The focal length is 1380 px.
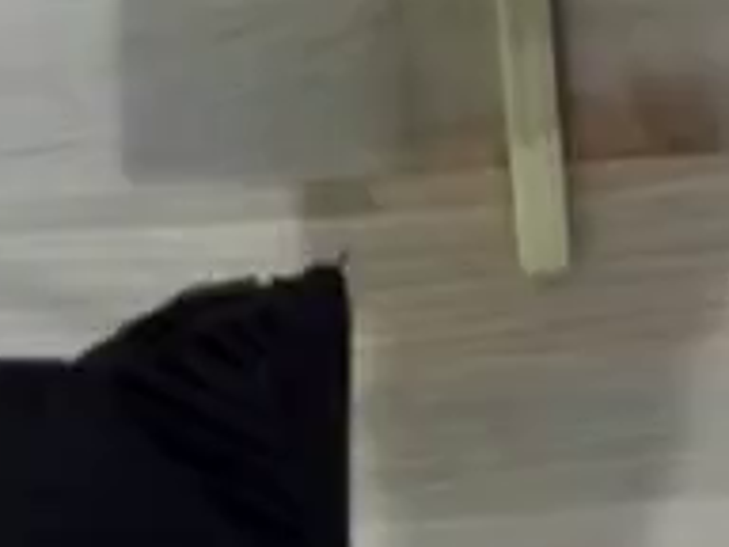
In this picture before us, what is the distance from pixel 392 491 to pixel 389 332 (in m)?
0.043

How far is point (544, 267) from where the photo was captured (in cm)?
31.3

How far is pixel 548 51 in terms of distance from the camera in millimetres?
296

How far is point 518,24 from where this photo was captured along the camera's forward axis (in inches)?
11.56

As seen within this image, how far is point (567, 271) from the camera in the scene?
319 mm

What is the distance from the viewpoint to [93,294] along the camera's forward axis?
31.4cm

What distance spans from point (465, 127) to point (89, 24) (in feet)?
0.276

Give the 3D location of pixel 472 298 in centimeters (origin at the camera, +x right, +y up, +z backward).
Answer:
(2.5, -0.6, -32.0)

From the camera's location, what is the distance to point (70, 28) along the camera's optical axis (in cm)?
29.0

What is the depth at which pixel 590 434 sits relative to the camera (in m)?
0.336

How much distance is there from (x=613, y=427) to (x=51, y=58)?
0.516ft

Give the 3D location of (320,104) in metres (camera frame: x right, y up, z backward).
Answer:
(-0.009, 0.037, -0.299)

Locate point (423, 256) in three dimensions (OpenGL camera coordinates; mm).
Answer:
(13, 4, -315)

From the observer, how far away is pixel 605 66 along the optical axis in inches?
11.79

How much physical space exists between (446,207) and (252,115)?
0.158 feet

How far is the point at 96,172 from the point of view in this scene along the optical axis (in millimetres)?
302

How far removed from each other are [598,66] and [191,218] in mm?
96

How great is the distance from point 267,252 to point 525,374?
0.224 feet
